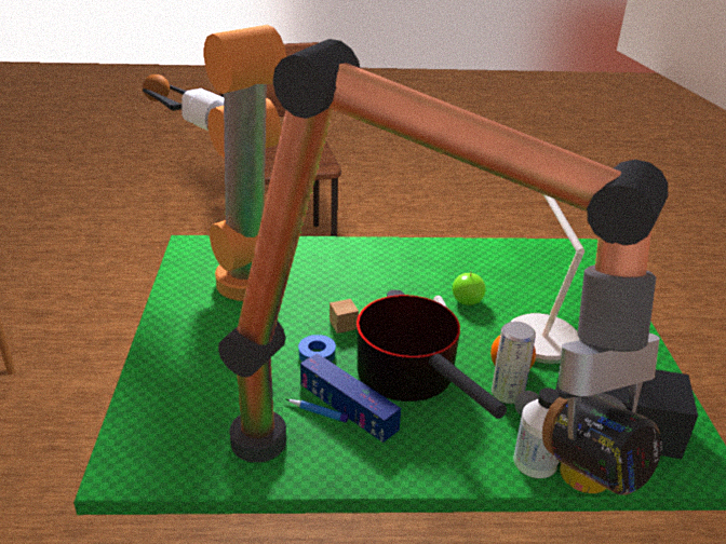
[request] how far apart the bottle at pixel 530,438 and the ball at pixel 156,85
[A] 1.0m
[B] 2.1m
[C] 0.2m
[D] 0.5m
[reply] A
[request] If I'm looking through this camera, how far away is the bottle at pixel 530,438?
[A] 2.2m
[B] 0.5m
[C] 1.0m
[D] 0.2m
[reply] C
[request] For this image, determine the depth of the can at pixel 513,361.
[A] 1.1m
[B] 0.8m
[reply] A
